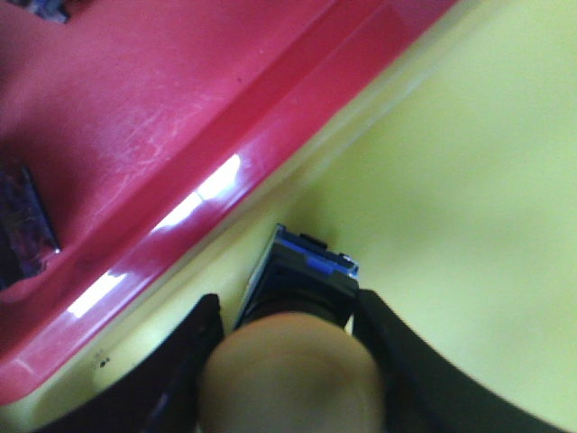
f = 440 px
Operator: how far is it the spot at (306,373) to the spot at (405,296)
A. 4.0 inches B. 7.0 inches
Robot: A.
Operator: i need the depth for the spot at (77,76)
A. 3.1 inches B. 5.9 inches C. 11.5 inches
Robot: B.
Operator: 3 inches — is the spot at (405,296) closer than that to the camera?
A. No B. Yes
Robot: A.
